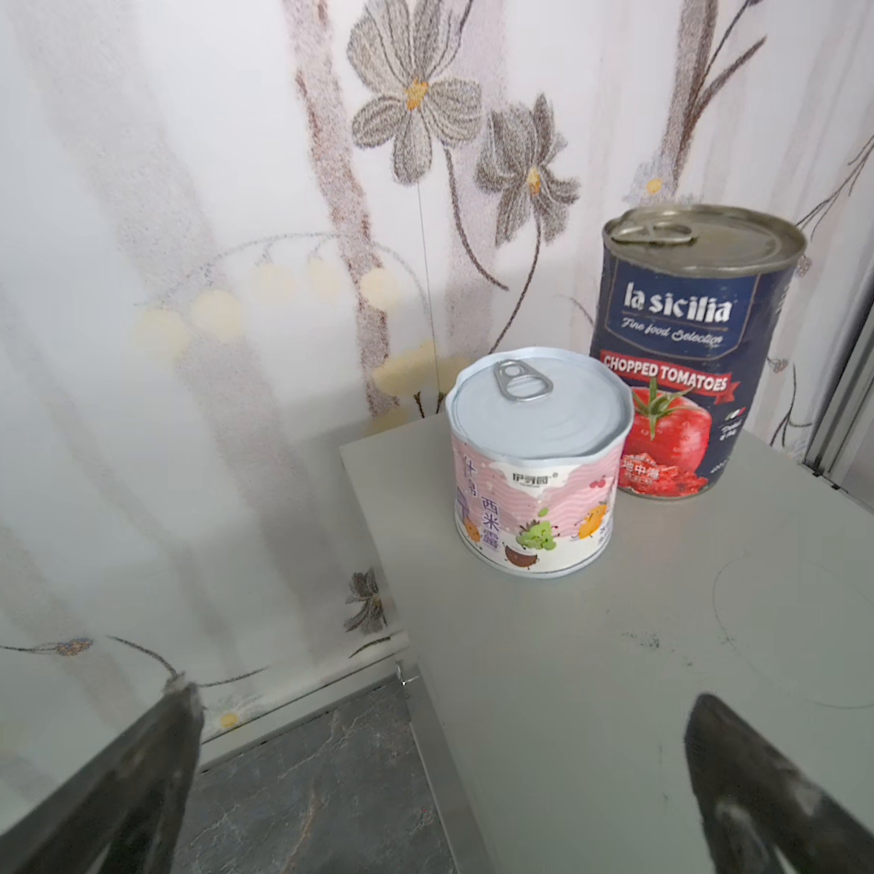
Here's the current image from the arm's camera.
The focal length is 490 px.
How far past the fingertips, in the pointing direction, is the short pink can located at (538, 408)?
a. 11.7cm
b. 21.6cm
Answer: a
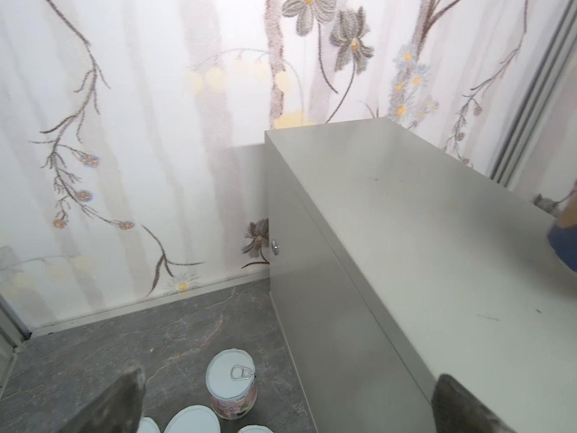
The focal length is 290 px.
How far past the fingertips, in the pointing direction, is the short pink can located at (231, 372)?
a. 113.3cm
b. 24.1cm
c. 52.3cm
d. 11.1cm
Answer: b
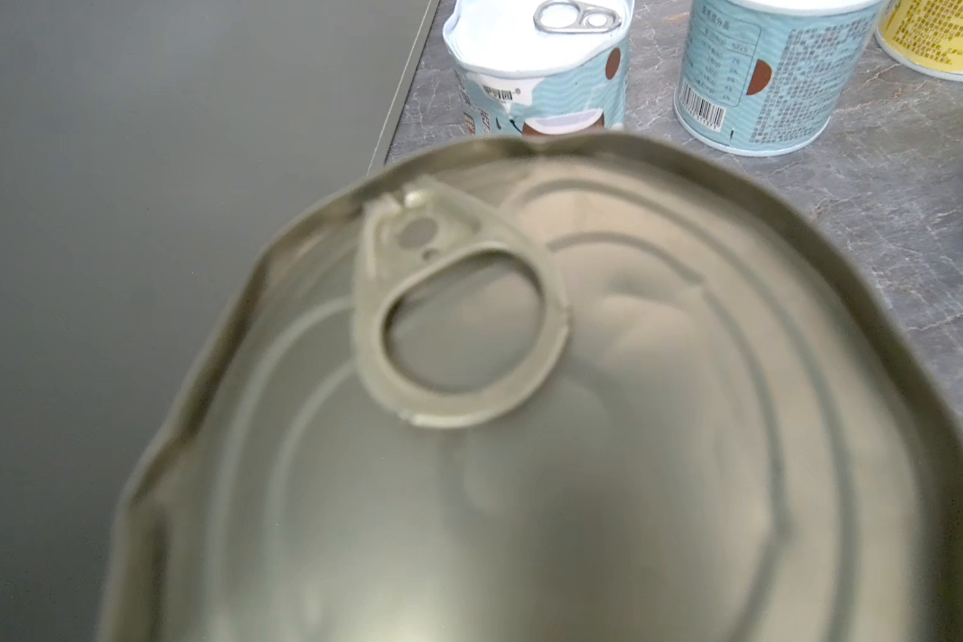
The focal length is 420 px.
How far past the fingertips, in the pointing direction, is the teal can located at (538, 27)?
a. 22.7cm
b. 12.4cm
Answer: b
